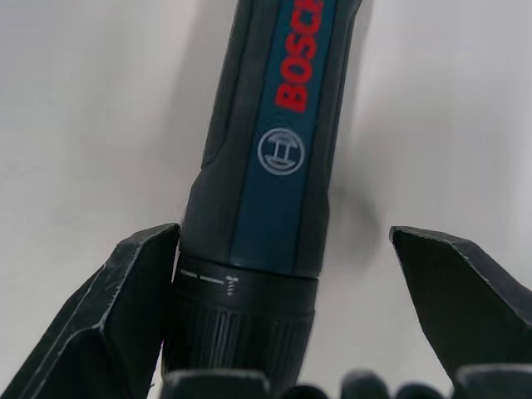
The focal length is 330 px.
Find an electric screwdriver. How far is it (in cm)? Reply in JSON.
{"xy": [252, 245], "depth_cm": 7.8}
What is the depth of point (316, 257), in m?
0.083
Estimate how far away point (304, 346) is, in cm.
8.6
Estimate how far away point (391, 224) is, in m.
0.110
